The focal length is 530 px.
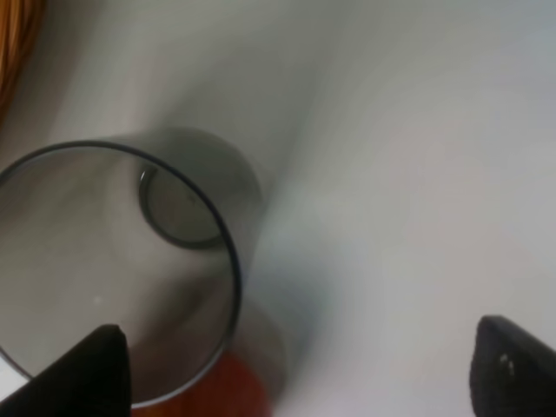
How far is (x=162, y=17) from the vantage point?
216mm

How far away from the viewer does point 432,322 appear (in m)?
0.229

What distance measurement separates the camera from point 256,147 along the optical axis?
22.2cm

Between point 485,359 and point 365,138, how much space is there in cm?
12.9

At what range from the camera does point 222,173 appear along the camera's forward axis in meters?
0.223

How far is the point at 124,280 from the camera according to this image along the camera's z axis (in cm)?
22.2

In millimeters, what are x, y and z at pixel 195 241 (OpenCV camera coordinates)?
(-36, 16, 232)

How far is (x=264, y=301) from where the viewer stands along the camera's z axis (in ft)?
0.769

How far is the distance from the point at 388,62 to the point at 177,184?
10.1 cm

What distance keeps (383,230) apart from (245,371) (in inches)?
3.41

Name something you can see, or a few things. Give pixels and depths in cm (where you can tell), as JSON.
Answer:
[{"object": "apple", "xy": [239, 392], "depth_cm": 21.8}, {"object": "cup", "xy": [88, 261]}]

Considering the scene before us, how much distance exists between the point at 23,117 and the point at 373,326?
0.176m

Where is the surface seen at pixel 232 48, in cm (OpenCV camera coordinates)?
(-1.9, -6.4, 21.6)

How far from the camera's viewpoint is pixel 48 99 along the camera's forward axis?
22.6 centimetres

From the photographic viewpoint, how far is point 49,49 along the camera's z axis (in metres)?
0.222
